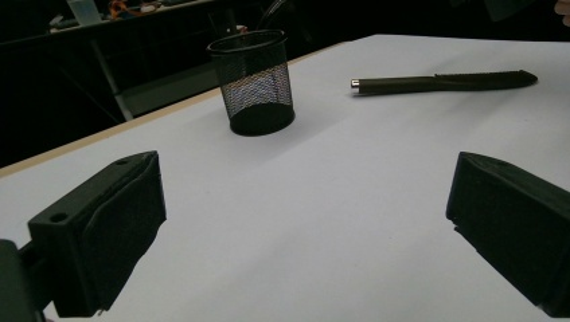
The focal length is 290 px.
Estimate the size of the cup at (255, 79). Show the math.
Actual size ≈ 12.0 cm
Edges: (244, 34), (268, 133)
Size in pixels = sqrt((268 - 244)^2 + (133 - 34)^2) = 102 px
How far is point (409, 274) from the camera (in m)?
0.169
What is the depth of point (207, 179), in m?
0.281
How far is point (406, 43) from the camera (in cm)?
60.0
